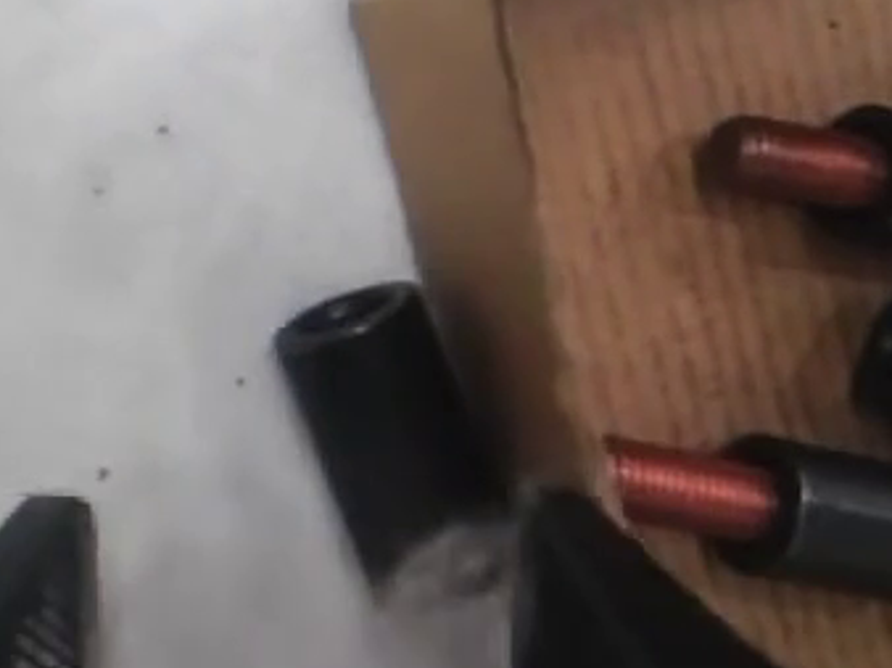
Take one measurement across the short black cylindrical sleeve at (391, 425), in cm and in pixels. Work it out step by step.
True size ≈ 1.8 cm
Edge pixels: (317, 457), (463, 396)
Apparent size = √((463 - 317)² + (457 - 396)²) = 158 px
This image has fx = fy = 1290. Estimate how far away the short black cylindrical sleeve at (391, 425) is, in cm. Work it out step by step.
Depth = focal length × true size / apparent size = 1290 × 1.8 / 158 = 14.7 cm
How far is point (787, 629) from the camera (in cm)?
18.1
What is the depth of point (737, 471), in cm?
16.0
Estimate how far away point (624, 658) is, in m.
0.089
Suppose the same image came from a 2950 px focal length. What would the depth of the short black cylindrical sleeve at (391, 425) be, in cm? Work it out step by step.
Depth = focal length × true size / apparent size = 2950 × 1.8 / 158 = 33.6 cm
